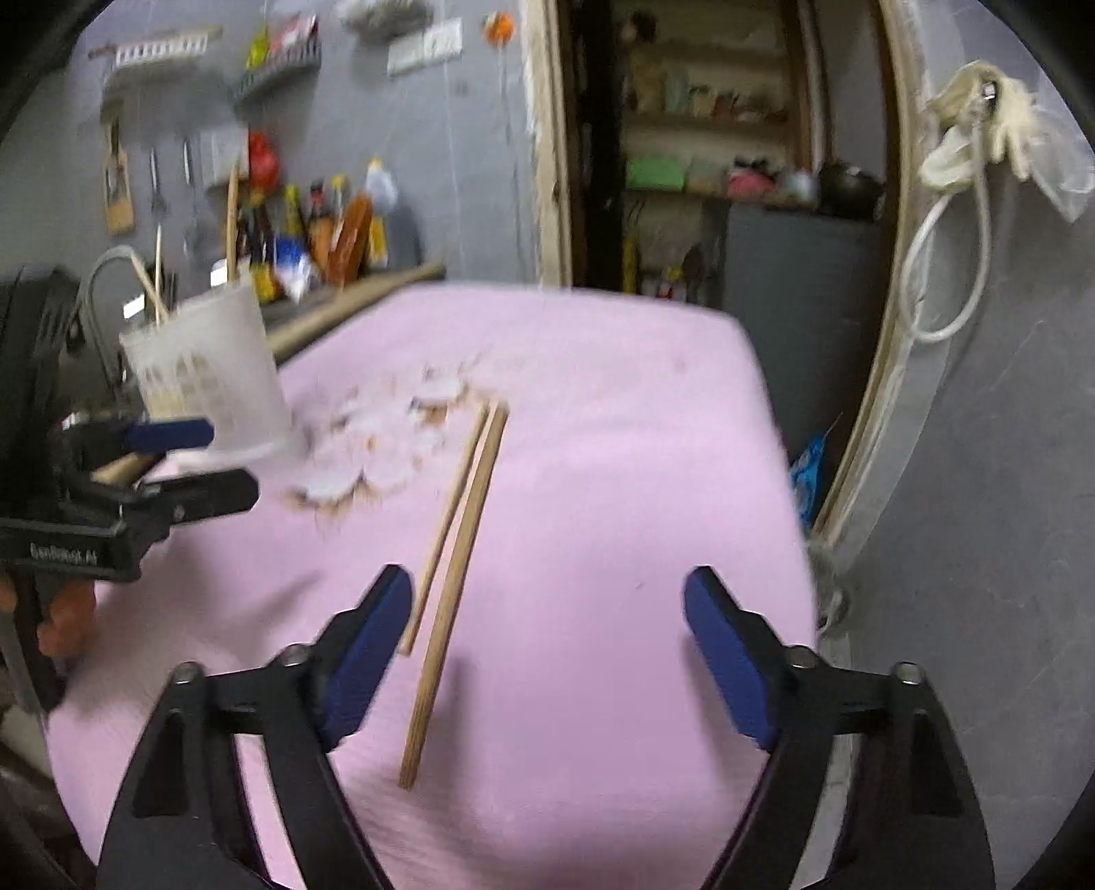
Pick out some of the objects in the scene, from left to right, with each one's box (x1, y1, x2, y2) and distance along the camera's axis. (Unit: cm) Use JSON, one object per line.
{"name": "red plastic bag", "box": [248, 131, 280, 194], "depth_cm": 66.7}
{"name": "white bottle", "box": [364, 158, 399, 270], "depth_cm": 65.6}
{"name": "wooden chopstick", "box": [398, 403, 489, 656], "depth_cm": 17.6}
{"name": "blue plastic bag", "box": [790, 435, 827, 532], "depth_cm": 98.7}

